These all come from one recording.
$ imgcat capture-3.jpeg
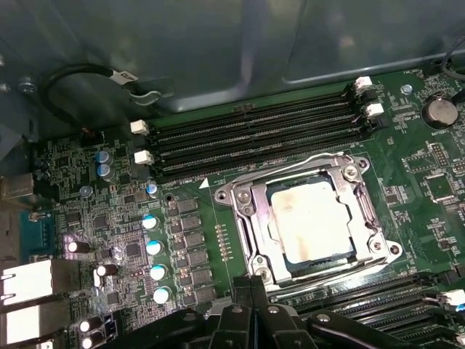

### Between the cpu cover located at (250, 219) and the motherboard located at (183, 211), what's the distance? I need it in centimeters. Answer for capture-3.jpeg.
4.0cm or so.

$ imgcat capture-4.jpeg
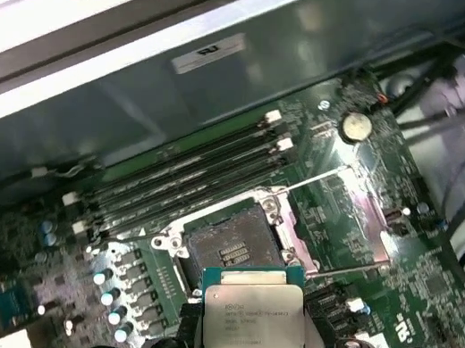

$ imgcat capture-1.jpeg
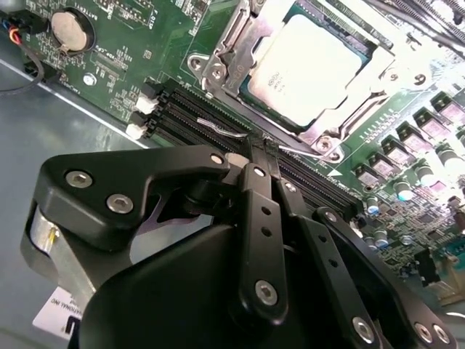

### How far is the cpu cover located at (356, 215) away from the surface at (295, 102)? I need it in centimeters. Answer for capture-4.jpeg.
It comes to 9.1cm.

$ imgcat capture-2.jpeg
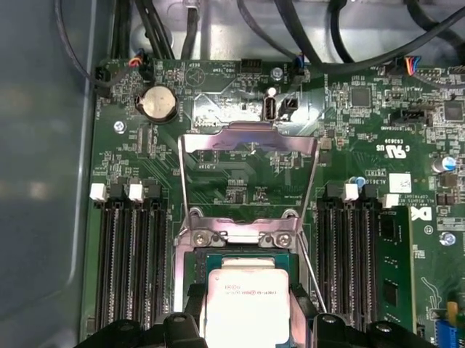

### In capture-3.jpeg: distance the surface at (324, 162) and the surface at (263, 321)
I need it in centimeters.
Looks like 11.3cm.

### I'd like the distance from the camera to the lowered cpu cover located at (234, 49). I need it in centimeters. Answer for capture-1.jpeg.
It's about 13.8cm away.

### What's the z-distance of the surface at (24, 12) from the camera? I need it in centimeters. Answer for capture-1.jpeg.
Maybe 15.1cm.

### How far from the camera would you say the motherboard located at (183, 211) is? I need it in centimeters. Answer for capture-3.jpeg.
Maybe 17.0cm.

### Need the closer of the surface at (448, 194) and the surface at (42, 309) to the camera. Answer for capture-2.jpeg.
It's the surface at (42, 309).

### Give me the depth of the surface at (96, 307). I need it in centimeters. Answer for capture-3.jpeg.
16.0cm.

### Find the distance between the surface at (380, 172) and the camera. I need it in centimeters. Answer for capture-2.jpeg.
17.2cm.

